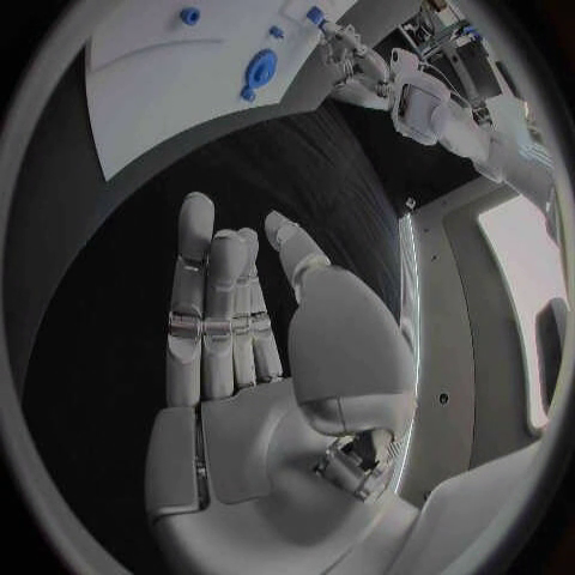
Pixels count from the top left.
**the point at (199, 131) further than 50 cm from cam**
no

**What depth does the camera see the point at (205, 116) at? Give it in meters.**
0.183 m

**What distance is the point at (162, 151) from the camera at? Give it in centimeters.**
16.8 cm

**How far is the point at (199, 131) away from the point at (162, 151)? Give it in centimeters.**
7.3 cm

